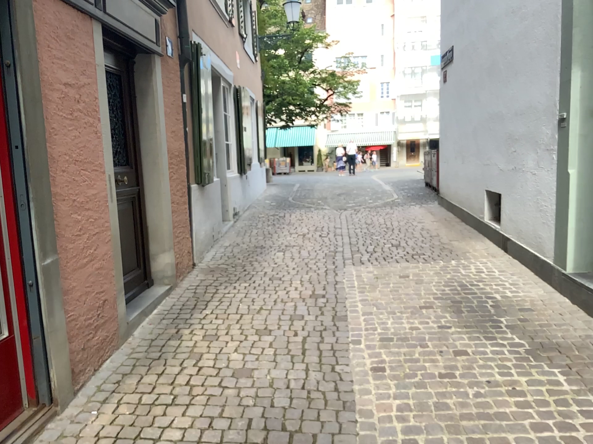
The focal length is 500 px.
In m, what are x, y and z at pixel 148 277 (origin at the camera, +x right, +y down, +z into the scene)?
(-1.24, 0.48, 4.29)

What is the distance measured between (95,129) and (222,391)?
1.73m

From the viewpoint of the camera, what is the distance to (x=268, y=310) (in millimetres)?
3939

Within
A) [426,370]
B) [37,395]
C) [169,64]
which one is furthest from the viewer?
[169,64]

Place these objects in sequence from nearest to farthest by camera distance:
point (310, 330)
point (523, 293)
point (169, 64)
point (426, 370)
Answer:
point (426, 370) → point (310, 330) → point (523, 293) → point (169, 64)

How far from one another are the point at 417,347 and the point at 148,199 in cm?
251

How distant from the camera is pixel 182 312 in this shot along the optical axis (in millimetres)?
3908

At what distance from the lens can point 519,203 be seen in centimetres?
488

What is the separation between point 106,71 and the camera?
3193mm

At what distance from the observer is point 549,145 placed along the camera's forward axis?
4.12 metres

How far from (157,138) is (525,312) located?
3.27 m

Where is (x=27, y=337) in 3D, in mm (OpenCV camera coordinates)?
(-1321, 579, 2490)

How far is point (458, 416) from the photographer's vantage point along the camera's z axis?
240 centimetres

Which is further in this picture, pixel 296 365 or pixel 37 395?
pixel 296 365

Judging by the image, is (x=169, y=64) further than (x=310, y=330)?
Yes

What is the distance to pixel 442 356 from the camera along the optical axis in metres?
3.01

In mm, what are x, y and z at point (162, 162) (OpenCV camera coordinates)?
(-1144, -534, 4395)

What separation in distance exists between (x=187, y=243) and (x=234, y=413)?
2697 mm

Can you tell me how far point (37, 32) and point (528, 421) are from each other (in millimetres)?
3002

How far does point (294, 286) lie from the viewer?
452 centimetres

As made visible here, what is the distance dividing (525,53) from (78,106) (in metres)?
3.96

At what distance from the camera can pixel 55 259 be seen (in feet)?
8.24

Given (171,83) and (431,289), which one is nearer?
(431,289)
